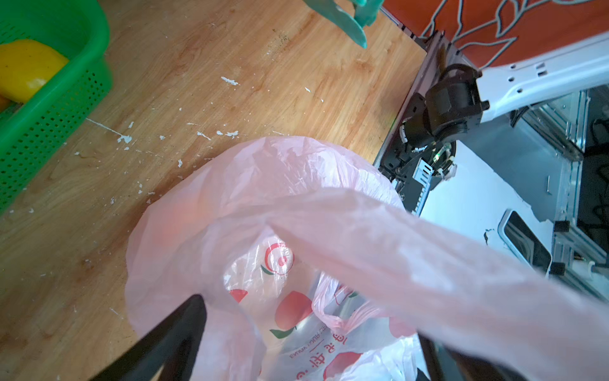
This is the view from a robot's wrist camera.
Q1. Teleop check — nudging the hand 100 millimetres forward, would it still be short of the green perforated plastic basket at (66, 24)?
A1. Yes.

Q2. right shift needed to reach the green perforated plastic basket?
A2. No.

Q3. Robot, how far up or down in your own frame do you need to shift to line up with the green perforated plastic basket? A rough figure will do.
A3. Up by 135 millimetres.

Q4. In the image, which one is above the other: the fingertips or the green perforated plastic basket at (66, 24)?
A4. The green perforated plastic basket at (66, 24).

